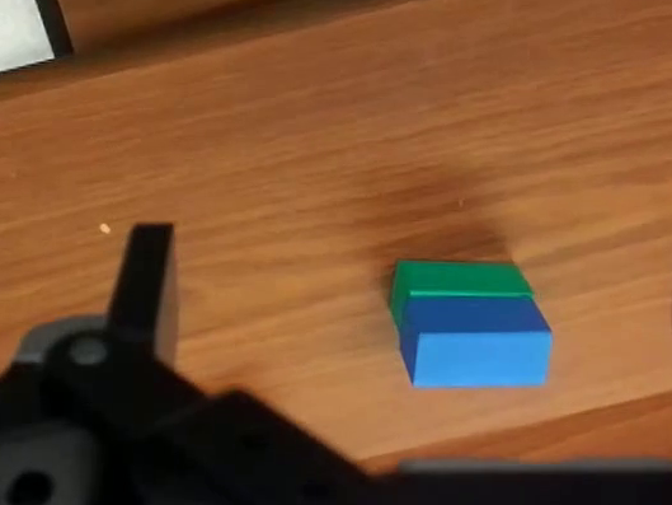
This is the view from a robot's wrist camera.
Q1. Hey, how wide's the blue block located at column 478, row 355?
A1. approximately 0.040 m

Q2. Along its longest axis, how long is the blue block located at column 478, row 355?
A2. approximately 0.067 m

